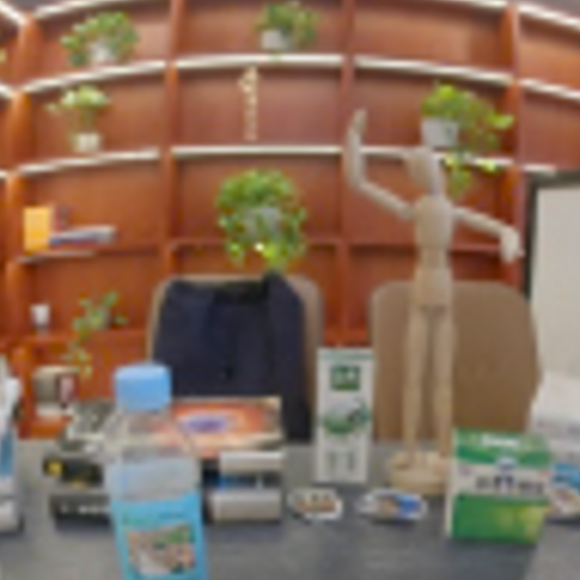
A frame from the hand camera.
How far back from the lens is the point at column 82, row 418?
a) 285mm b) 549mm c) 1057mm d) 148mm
b
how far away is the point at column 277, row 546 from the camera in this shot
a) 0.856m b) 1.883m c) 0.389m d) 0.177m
c
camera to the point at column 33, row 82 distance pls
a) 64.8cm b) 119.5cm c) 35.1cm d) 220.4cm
d
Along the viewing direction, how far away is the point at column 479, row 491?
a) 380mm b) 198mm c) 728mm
a
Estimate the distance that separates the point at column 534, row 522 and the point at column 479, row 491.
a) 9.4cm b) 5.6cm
b
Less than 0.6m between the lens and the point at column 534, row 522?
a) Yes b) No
a
